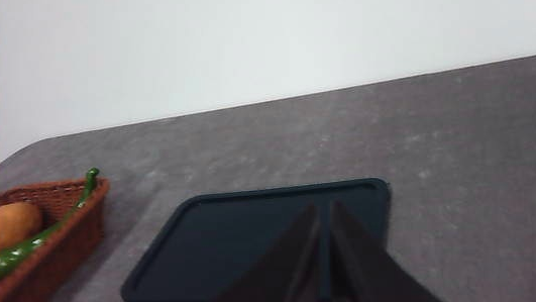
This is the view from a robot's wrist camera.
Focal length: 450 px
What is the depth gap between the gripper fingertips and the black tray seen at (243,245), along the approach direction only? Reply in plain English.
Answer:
The approach-axis offset between the TCP and the black tray seen at (243,245) is 29 centimetres.
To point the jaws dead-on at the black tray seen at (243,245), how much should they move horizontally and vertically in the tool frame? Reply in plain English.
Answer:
The in-plane displacement from the gripper axis to the black tray seen at (243,245) amounts to 8 centimetres left and 24 centimetres down.
